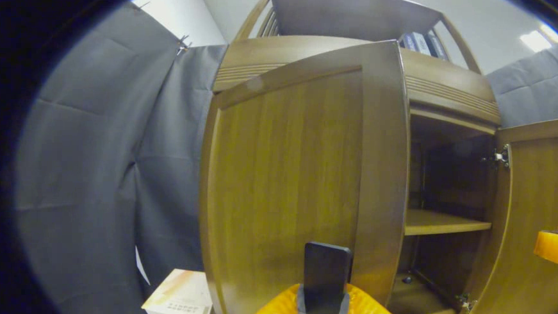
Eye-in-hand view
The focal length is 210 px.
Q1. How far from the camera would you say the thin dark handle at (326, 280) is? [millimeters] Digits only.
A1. 86

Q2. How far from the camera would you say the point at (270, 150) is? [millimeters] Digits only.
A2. 146

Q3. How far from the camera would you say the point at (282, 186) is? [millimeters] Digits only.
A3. 135

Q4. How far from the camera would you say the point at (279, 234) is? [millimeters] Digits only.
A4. 128

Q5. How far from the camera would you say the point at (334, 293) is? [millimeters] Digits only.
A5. 81

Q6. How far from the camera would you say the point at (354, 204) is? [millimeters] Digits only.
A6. 106

